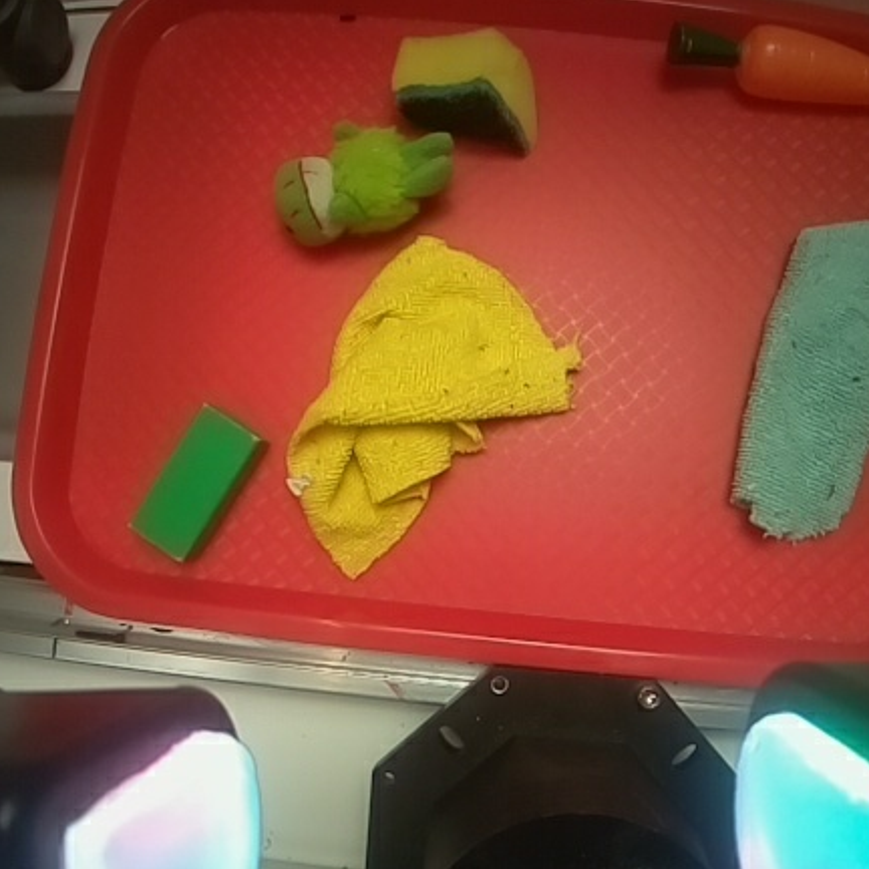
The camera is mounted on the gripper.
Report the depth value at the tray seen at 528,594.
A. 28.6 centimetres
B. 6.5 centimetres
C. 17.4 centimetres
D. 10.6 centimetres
A
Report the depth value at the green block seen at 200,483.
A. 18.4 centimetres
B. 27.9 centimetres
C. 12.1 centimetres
B
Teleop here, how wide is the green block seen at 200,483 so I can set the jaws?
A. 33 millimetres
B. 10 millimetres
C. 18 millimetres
A
